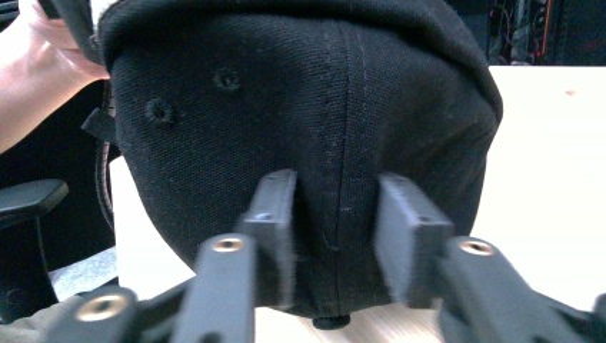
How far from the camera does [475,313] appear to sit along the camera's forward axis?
0.051 metres

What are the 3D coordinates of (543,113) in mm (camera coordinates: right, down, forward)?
(252, -60, 321)

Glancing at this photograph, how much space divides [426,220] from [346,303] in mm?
62

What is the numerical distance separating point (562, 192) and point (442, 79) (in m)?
0.202

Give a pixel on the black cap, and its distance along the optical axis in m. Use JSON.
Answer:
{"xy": [300, 143], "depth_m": 0.090}

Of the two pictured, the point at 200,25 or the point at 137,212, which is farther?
the point at 137,212

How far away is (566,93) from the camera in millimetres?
343

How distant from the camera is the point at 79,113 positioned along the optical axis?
1.069m

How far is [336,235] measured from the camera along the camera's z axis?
9.5 cm

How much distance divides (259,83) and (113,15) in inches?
1.85

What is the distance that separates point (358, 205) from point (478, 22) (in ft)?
4.918

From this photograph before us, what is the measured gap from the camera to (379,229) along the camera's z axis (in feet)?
0.302

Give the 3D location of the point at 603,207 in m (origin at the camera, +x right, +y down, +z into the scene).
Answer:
(0.199, 0.024, 0.204)

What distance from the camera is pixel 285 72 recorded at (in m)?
0.089

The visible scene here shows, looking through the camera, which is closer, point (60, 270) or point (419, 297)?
point (419, 297)

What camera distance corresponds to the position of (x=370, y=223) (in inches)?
3.77

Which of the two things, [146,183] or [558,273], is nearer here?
[146,183]

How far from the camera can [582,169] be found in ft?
0.781
